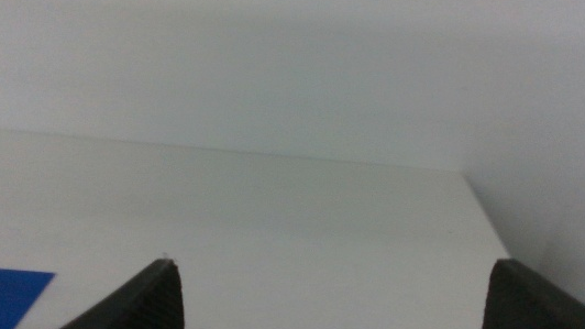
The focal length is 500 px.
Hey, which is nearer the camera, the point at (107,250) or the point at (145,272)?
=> The point at (145,272)
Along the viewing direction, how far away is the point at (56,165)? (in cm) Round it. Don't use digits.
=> Fifty-eight centimetres
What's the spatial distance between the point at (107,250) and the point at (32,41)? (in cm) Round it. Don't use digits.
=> Thirty-one centimetres
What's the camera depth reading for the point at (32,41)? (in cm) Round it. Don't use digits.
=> Sixty centimetres
